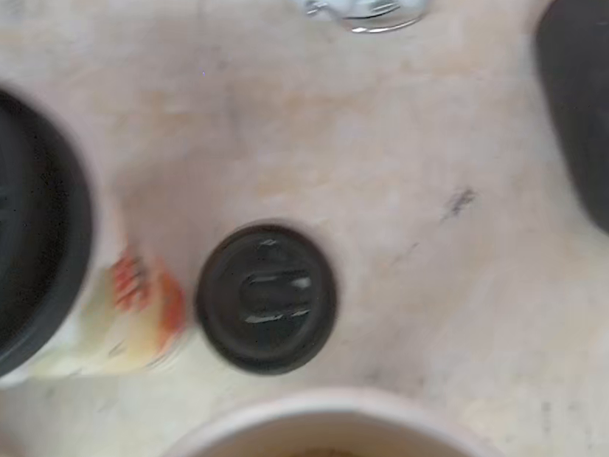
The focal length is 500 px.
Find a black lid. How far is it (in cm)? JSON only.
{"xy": [267, 295], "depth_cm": 30.4}
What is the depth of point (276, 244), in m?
0.31
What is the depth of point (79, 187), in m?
0.15
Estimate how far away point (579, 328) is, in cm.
31.7
